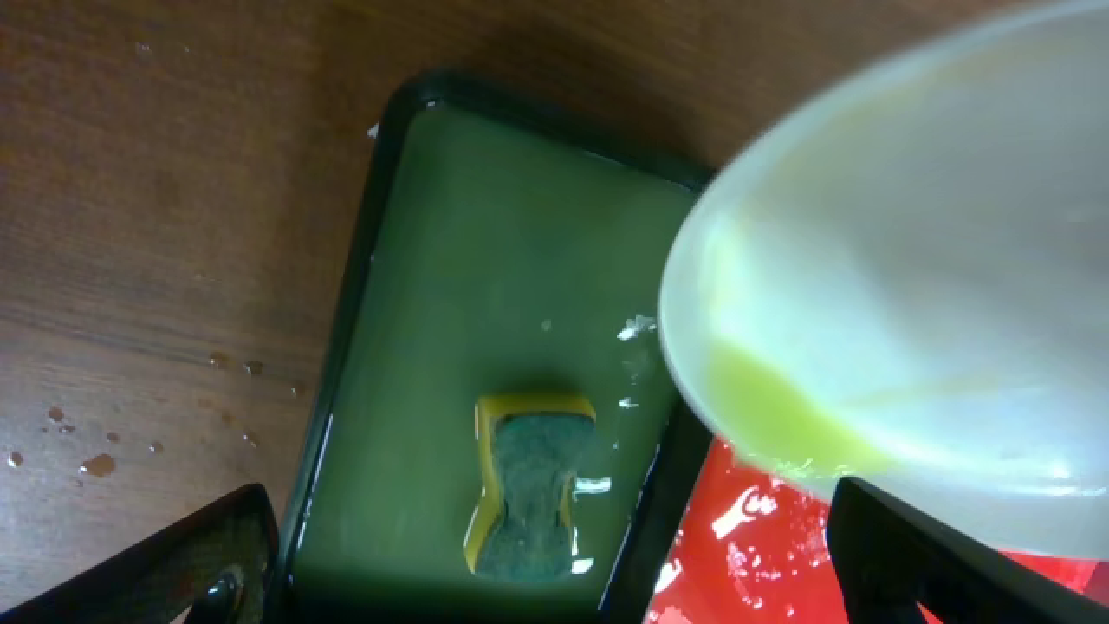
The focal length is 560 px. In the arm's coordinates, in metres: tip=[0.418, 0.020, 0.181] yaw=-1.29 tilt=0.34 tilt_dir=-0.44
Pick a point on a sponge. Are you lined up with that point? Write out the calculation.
Sponge: at (532, 425)
Going straight down, the gripper lands at: (466, 306)
Error right in the picture ≈ 0.028 m
Error up in the picture ≈ -0.054 m
Picture right, in the arm's axes = (cos(yaw), sin(yaw)) = (cos(-1.29), sin(-1.29)) = (0.277, -0.961)
Picture up, in the arm's axes = (-sin(yaw), cos(yaw)) = (0.961, 0.277)
Move = error right × picture right + error up × picture up = 0.028 × (0.277, -0.961) + (-0.054) × (0.961, 0.277) = (-0.044, -0.042) m
New position = tip + move = (0.418, 0.020) + (-0.044, -0.042) = (0.374, -0.022) m
Distance to move = √((-0.044)² + (-0.042)²) = 0.061 m
Lined up (within 0.02 m)? 0.061 ≥ 0.02, so no
